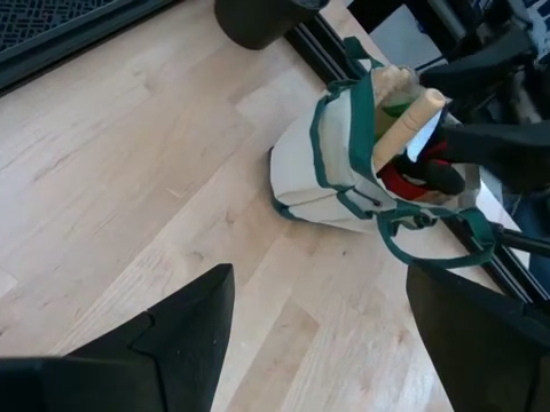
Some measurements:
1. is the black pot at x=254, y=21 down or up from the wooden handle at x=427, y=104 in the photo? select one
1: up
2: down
1
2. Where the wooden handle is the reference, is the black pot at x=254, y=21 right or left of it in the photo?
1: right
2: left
2
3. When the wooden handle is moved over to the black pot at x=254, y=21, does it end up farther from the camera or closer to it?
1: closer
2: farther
2
